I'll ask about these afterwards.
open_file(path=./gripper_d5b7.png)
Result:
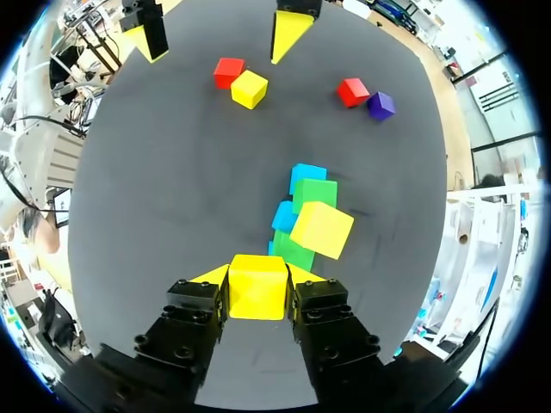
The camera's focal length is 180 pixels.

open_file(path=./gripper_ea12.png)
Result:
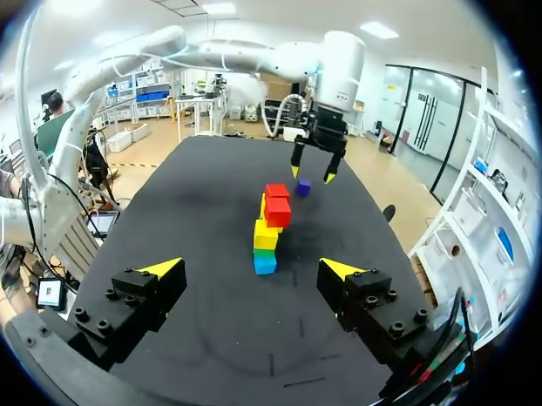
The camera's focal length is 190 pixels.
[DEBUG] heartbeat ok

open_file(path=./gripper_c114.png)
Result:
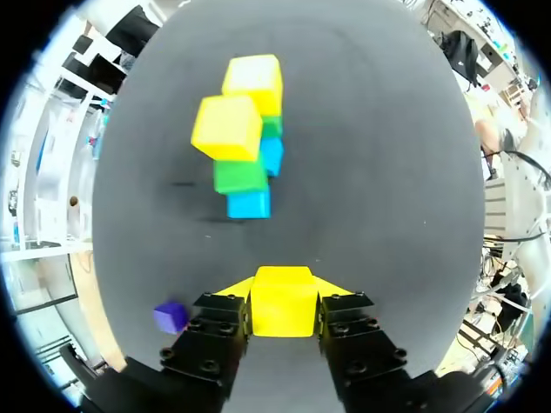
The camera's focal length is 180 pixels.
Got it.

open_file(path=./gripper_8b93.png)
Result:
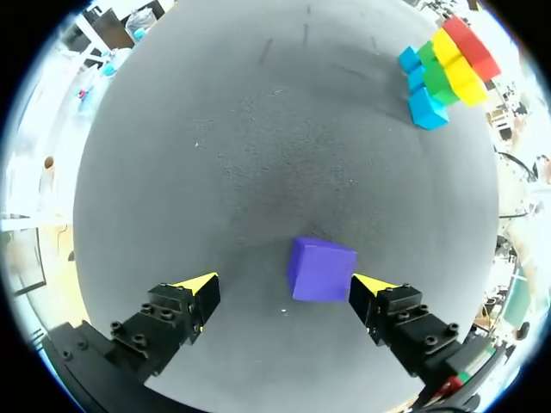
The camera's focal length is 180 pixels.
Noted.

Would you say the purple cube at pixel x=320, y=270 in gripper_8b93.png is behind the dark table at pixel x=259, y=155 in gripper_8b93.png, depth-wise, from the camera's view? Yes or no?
no
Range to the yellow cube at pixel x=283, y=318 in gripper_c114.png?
Roughly 7.7 centimeters.
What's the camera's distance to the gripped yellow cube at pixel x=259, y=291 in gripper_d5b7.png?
Roughly 8.6 centimeters from the viewpoint.
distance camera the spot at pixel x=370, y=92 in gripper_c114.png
Roughly 16.4 centimeters.
